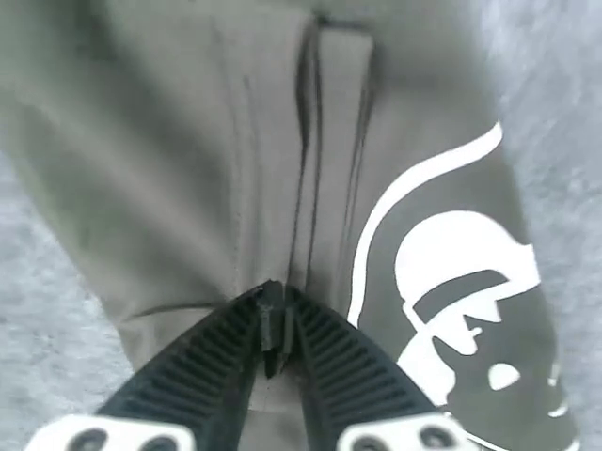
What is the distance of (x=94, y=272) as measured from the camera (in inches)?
5.27

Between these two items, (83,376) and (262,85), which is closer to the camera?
(262,85)

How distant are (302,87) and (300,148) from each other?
0.054ft

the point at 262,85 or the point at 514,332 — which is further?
the point at 514,332

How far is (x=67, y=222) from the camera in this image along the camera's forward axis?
5.02 inches

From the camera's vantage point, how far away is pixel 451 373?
147mm

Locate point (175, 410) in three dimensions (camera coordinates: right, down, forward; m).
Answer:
(-0.026, 0.035, 0.081)

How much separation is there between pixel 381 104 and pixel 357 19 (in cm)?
2.2

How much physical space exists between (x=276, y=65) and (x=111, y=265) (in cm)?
7.8

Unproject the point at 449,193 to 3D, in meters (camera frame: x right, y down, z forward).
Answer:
(0.041, -0.010, 0.125)

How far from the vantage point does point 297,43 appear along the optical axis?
0.109 metres

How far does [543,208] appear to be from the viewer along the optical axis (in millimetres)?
133

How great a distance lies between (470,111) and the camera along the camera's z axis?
11.8 centimetres

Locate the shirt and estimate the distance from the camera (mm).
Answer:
[189, 141], 122 mm

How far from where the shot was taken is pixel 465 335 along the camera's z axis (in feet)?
0.465

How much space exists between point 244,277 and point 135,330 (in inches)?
1.57

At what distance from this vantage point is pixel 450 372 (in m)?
0.147

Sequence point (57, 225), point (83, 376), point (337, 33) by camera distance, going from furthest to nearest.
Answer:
point (83, 376)
point (57, 225)
point (337, 33)
